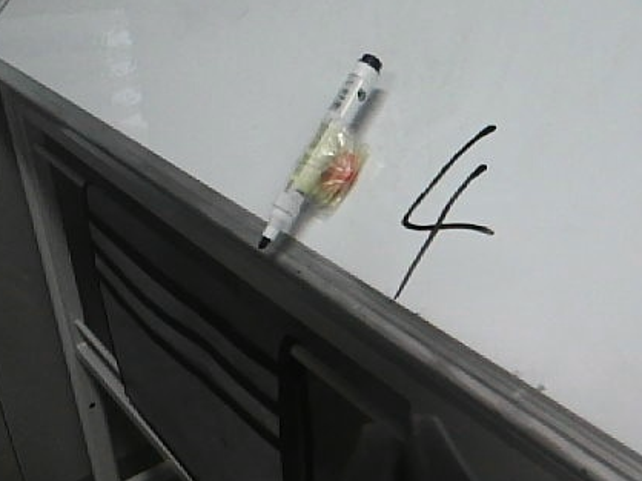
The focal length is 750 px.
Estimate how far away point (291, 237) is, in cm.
44.7
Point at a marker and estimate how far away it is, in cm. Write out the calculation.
Pixel: (354, 94)
Edge pixels: (263, 248), (375, 57)
Apparent span = sqrt((375 - 263)**2 + (248 - 57)**2) = 221 px
Physical span ~ 12.8 cm
Depth = focal length * physical span / apparent span = 750 * 12.8 / 221 = 43.4 cm
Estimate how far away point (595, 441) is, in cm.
30.0
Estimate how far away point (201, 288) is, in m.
0.64
